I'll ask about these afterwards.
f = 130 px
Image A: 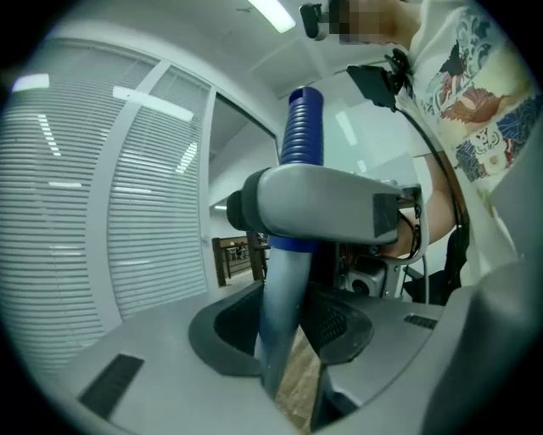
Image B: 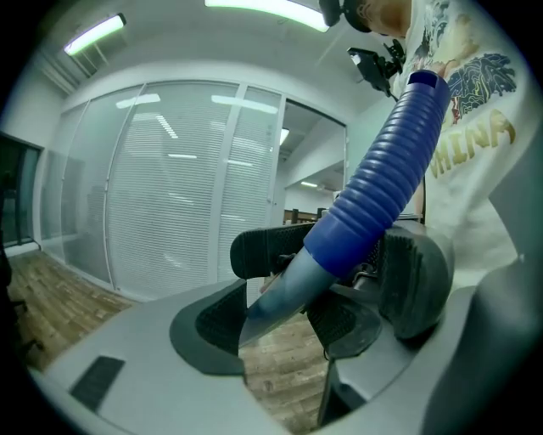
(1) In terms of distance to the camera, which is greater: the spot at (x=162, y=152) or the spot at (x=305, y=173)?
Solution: The spot at (x=305, y=173)
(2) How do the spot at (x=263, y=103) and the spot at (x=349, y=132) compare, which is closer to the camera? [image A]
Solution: The spot at (x=349, y=132)
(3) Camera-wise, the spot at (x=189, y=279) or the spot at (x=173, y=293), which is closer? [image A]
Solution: The spot at (x=173, y=293)
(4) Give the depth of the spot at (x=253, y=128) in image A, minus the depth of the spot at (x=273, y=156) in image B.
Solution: 49.1in
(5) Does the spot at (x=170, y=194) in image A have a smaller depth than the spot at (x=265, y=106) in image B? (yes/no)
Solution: Yes
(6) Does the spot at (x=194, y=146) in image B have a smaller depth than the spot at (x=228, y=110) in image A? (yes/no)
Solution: Yes
